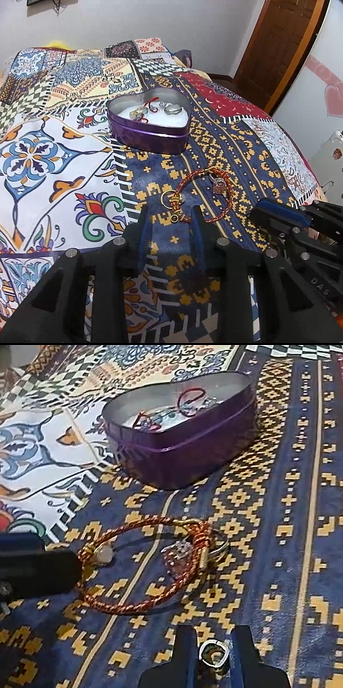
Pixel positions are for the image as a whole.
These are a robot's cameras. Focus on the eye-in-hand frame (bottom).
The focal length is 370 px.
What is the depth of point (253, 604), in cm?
13.9
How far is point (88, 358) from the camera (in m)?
0.399
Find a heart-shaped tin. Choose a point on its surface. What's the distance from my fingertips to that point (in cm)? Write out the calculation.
Where the fingertips would meet: at (209, 649), depth ~ 12.9 cm
Heart-shaped tin: at (182, 445), depth ~ 18.3 cm
Forward = object depth - fingertip depth = 18.3 - 12.9 = 5.4 cm
Right of the fingertips ~ -1.3 cm
Down from the fingertips ~ -8.9 cm
Distance = sqrt(forward**2 + right**2 + down**2) = sqrt(5.4**2 + (-1.3)**2 + (-8.9)**2) = 10.5 cm
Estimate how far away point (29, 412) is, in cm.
30.8
